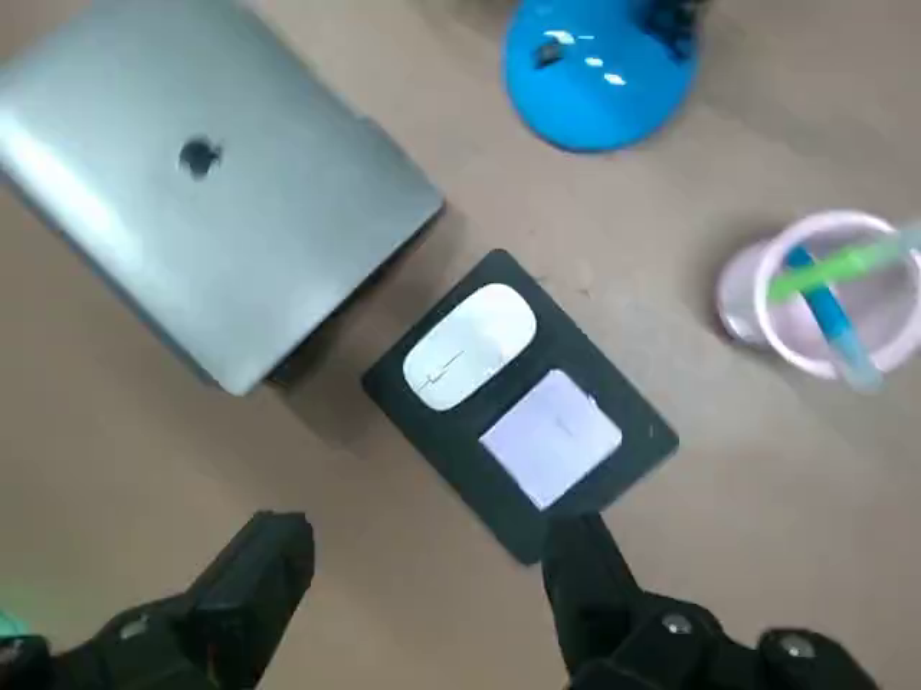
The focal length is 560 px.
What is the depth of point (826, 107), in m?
0.386
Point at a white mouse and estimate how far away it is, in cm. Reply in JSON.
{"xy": [491, 327], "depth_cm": 41.5}
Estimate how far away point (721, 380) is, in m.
0.411
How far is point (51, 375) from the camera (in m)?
0.518
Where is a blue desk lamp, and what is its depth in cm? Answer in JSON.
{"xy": [599, 71], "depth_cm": 40.4}
